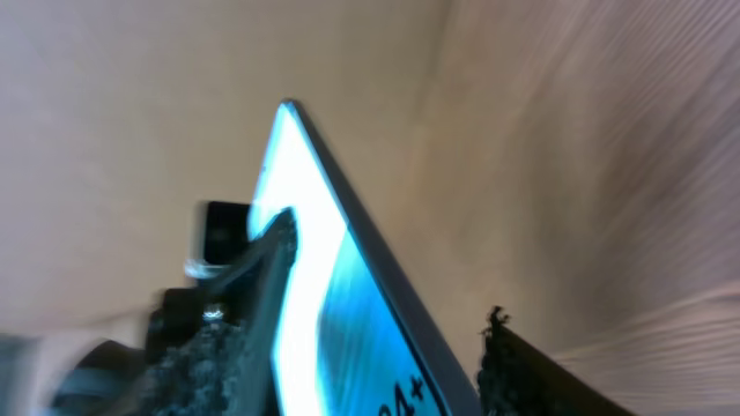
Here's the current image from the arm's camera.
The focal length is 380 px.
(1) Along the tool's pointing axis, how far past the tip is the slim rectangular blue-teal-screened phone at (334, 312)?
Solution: I'd say 0.016 m.
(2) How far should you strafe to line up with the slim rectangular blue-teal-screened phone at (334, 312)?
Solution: Estimate: 0.009 m to the left.
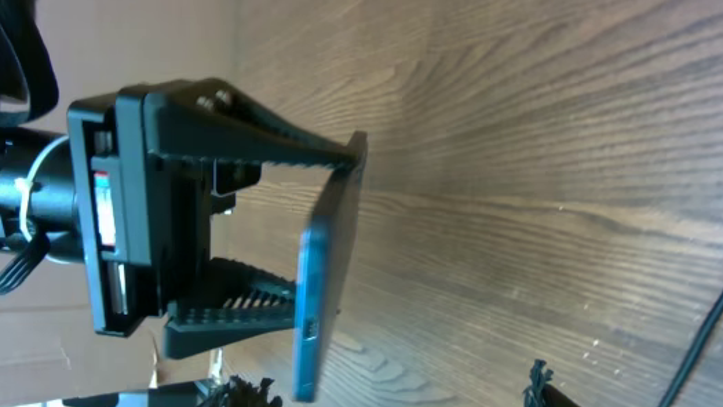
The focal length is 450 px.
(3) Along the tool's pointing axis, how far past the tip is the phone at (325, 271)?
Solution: I'd say 0.058 m.
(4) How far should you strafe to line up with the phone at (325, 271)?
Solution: Estimate: 0.024 m to the left.
